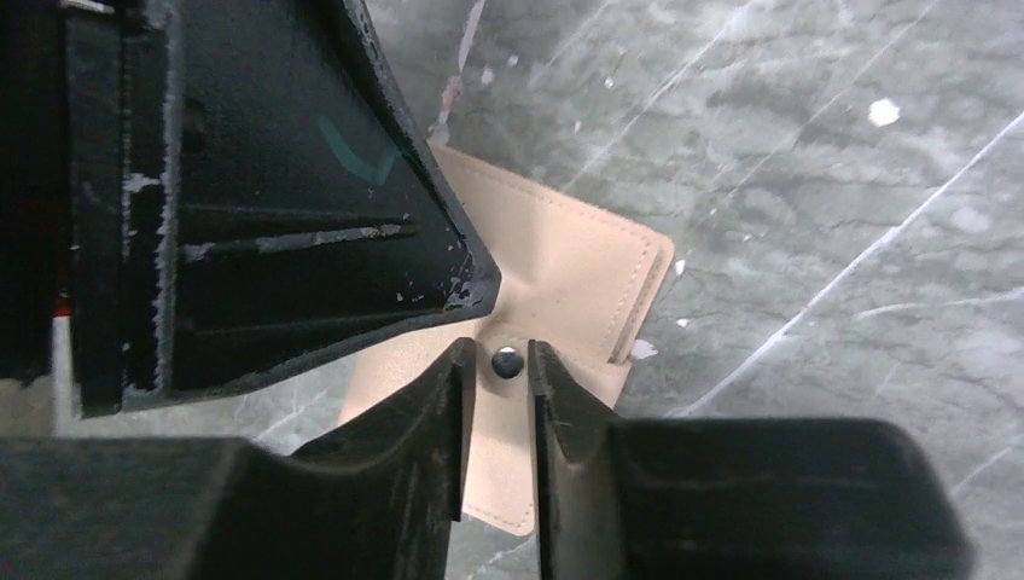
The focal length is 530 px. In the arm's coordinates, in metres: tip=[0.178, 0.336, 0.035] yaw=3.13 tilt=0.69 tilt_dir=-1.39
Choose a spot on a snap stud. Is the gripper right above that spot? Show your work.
Snap stud: at (506, 359)
Where the gripper would land: (506, 344)
Error right in the picture: about 0.000 m
Error up in the picture: about -0.005 m
Picture right, in the arm's axes = (cos(yaw), sin(yaw)) = (cos(3.13), sin(3.13)) = (-1.000, 0.012)
Picture up, in the arm's axes = (-sin(yaw), cos(yaw)) = (-0.012, -1.000)
Move = error right * picture right + error up * picture up = 0.000 * (-1.000, 0.012) + (-0.005) * (-0.012, -1.000) = (0.000, 0.005) m
Goal = tip + move = (0.178, 0.336) + (0.000, 0.005) = (0.178, 0.341) m
Distance to move = sqrt(0.000^2 + 0.005^2) = 0.005 m
Lined up (within 0.02 m)? 0.005 < 0.02, so yes
